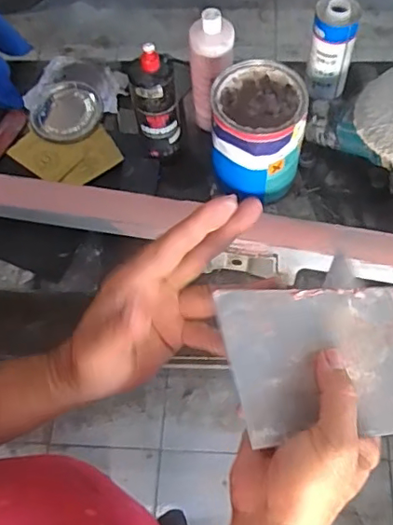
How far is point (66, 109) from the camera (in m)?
1.145
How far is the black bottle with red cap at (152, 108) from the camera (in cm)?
97.8
